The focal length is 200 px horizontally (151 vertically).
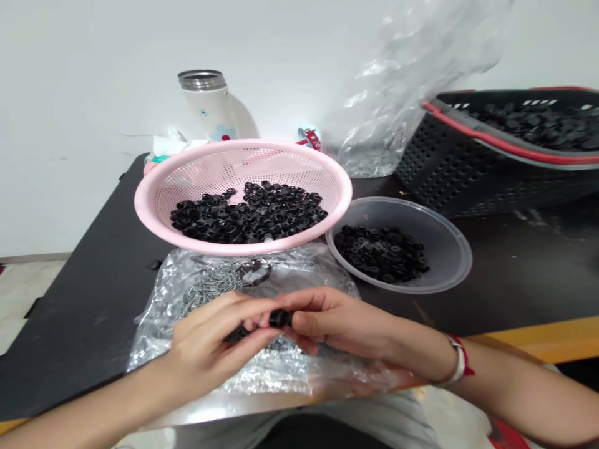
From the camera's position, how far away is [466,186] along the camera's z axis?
0.979 feet

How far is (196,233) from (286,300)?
6.46 inches

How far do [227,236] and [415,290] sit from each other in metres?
0.232

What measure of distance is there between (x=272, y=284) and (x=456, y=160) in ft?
1.173

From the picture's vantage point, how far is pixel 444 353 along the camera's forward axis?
0.179 meters

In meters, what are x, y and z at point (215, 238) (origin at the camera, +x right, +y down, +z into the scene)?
(-0.107, 0.024, 0.246)

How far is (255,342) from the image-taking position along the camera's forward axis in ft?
0.500

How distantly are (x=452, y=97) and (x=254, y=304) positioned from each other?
50.6 cm

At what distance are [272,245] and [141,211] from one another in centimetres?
16.8

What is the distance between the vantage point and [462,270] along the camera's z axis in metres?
0.223

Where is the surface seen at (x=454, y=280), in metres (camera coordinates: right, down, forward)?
(0.164, 0.078, 0.214)

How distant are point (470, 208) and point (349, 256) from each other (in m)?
0.236

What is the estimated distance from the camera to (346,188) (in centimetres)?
27.3

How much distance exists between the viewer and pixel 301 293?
18.8 centimetres

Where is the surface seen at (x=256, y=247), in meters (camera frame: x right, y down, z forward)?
(-0.046, 0.033, 0.208)

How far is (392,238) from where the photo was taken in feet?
1.032

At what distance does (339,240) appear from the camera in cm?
30.0

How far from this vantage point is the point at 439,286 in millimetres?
209
